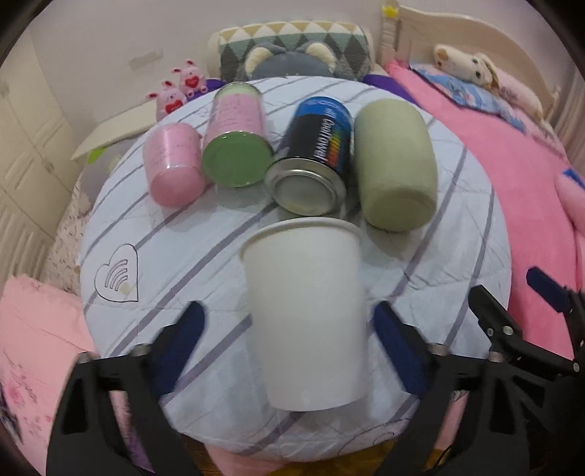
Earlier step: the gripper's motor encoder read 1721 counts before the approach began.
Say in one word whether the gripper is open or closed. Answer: Open
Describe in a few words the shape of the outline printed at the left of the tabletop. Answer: A heart shape
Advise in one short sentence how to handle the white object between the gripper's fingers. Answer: Grip it gently around the sides so that it isn't crushed or tipped over.
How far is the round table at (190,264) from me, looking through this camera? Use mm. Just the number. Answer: 172
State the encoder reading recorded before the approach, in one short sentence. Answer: The encoder read 1721 counts before the approach.
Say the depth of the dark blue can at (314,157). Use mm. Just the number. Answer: 144
